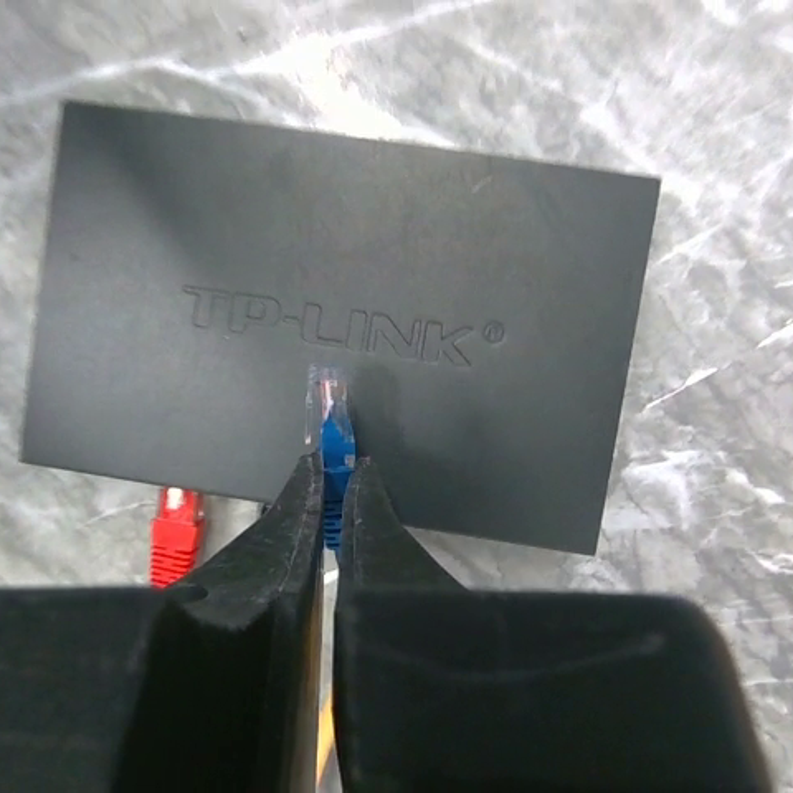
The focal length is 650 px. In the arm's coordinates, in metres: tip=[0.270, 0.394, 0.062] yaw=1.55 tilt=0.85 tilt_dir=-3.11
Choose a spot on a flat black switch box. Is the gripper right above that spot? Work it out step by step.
Flat black switch box: at (151, 380)
Where the gripper would land: (355, 450)
Offset right in the picture ≈ -0.053 m
Offset up in the picture ≈ 0.021 m
Picture right, in the arm's axes = (cos(yaw), sin(yaw)) = (cos(1.55), sin(1.55)) = (0.021, 1.000)
Picture up, in the arm's axes = (-sin(yaw), cos(yaw)) = (-1.000, 0.021)
Move = offset right * picture right + offset up * picture up = -0.053 * (0.021, 1.000) + 0.021 * (-1.000, 0.021) = (-0.022, -0.053) m
Goal = tip + move = (0.270, 0.394) + (-0.022, -0.053) = (0.248, 0.341) m
Distance to move = sqrt((-0.022)^2 + (-0.053)^2) = 0.057 m
Lined up (within 0.02 m)? 0.057 >= 0.02, so no
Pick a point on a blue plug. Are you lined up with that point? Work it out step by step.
Blue plug: at (334, 438)
Where the gripper would land: (355, 450)
Offset right in the picture ≈ 0.000 m
Offset up in the picture ≈ 0.009 m
Picture right, in the arm's axes = (cos(yaw), sin(yaw)) = (cos(1.55), sin(1.55)) = (0.021, 1.000)
Picture up, in the arm's axes = (-sin(yaw), cos(yaw)) = (-1.000, 0.021)
Move = offset right * picture right + offset up * picture up = 0.000 * (0.021, 1.000) + 0.009 * (-1.000, 0.021) = (-0.009, 0.000) m
Goal = tip + move = (0.270, 0.394) + (-0.009, 0.000) = (0.261, 0.394) m
Distance to move = sqrt((-0.009)^2 + 0.000^2) = 0.009 m
Lined up (within 0.02 m)? 0.009 < 0.02, so yes
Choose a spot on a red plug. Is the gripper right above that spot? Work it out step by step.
Red plug: at (172, 532)
Where the gripper would land: (355, 450)
Offset right in the picture ≈ -0.052 m
Offset up in the picture ≈ -0.022 m
Picture right, in the arm's axes = (cos(yaw), sin(yaw)) = (cos(1.55), sin(1.55)) = (0.021, 1.000)
Picture up, in the arm's axes = (-sin(yaw), cos(yaw)) = (-1.000, 0.021)
Move = offset right * picture right + offset up * picture up = -0.052 * (0.021, 1.000) + (-0.022) * (-1.000, 0.021) = (0.021, -0.052) m
Goal = tip + move = (0.270, 0.394) + (0.021, -0.052) = (0.291, 0.342) m
Distance to move = sqrt(0.021^2 + (-0.052)^2) = 0.056 m
Lined up (within 0.02 m)? 0.056 >= 0.02, so no
